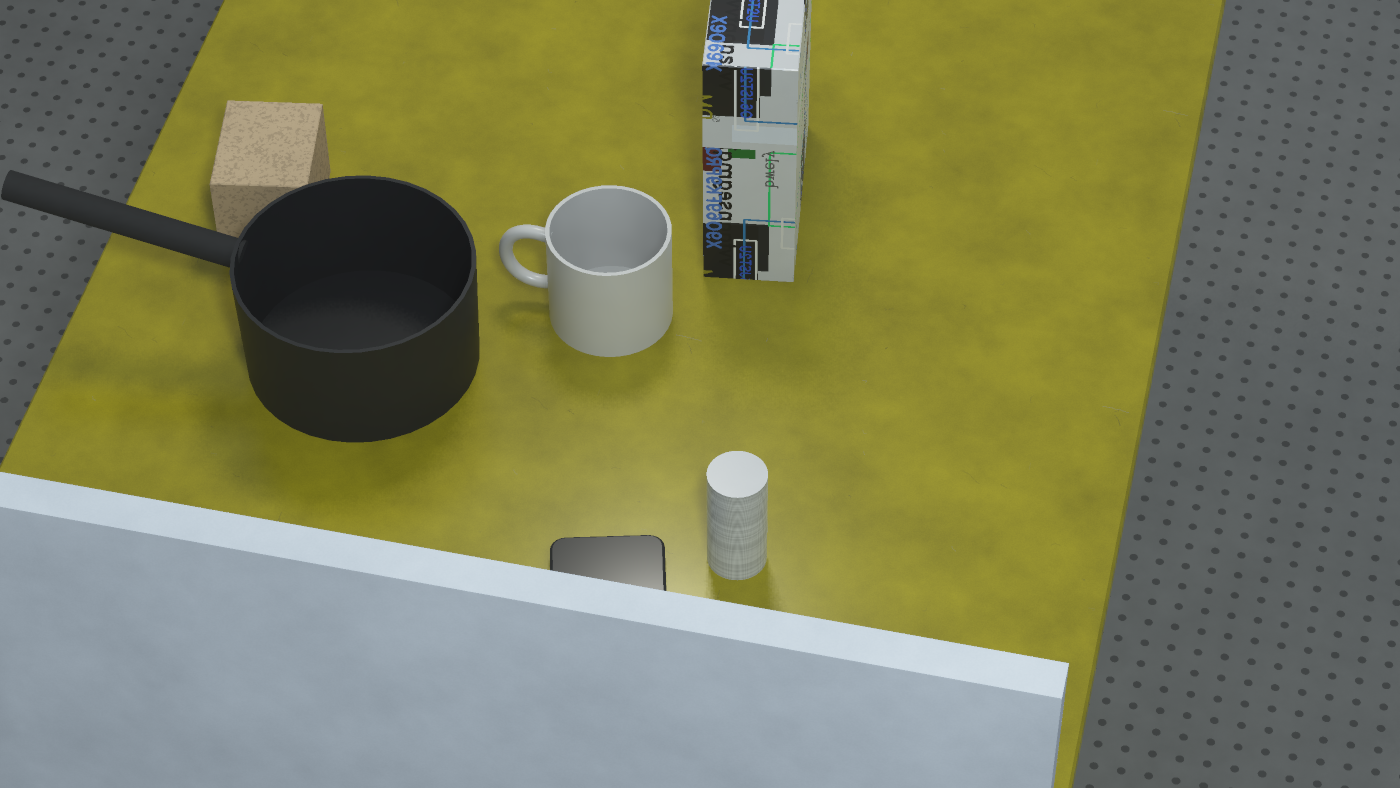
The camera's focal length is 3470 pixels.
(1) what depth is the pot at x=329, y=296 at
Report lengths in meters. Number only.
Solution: 2.49
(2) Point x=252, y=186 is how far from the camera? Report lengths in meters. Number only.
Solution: 2.48
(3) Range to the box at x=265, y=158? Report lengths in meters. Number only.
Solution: 2.49
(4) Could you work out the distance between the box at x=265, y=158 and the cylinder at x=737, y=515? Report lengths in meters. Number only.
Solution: 0.47
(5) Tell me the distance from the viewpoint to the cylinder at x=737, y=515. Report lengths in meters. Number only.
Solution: 2.27
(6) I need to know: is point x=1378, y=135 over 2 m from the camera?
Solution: yes
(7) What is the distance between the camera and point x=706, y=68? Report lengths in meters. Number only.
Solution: 2.36
